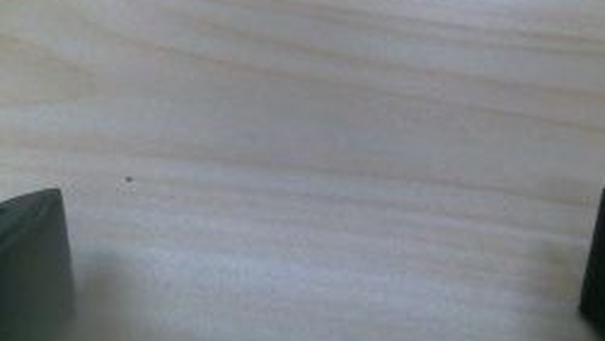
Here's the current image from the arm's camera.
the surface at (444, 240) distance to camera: 103 millimetres.
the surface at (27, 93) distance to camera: 114 millimetres.
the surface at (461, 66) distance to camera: 122 millimetres.
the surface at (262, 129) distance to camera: 112 millimetres.
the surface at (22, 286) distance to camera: 68 millimetres.
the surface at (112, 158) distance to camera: 108 millimetres.
